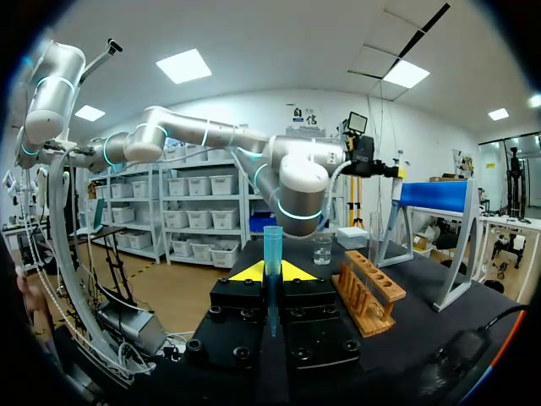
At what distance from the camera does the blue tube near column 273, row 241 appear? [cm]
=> Roughly 9.6 centimetres.
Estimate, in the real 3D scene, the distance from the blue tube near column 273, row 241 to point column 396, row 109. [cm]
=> About 365.5 centimetres, straight-line.
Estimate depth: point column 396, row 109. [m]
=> 2.443 metres or so.
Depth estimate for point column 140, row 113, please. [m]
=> Around 2.581 metres.
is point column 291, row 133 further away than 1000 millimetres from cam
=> yep
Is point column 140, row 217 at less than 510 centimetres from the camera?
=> yep
